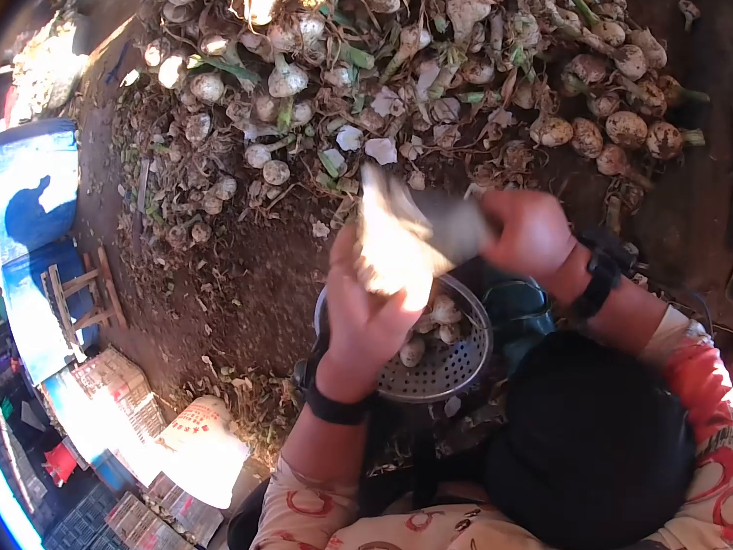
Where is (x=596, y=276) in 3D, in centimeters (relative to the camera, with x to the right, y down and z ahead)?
(20.0, 0.0, 20.9)

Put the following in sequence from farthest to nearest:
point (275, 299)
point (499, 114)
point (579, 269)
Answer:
point (275, 299), point (499, 114), point (579, 269)

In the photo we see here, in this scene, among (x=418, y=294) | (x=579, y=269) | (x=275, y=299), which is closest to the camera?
(x=418, y=294)

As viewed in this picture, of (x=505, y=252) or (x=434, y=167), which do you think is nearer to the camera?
(x=505, y=252)

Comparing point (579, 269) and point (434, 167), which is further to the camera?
point (434, 167)

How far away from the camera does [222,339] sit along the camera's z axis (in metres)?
0.678

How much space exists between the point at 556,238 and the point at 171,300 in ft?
2.843

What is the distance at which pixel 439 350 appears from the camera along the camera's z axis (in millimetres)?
515

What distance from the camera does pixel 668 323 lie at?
0.164m

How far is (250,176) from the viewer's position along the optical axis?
509mm

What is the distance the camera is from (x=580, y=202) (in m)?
0.372

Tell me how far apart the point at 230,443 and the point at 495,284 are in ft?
2.442

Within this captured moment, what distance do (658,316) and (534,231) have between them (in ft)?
0.488

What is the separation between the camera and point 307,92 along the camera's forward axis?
1.223 feet

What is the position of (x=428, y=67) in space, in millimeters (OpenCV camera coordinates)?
(70, -266, 315)

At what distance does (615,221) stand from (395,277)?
40.1 cm

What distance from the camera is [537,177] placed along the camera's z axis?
37.9 cm

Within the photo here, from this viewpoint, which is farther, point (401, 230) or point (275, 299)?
point (275, 299)

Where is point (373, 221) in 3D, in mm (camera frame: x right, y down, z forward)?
(4, -33, 189)

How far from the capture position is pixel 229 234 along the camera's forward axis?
1.830 feet

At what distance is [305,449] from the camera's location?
9.54 inches

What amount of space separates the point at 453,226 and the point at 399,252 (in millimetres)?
62

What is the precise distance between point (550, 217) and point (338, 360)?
215 mm
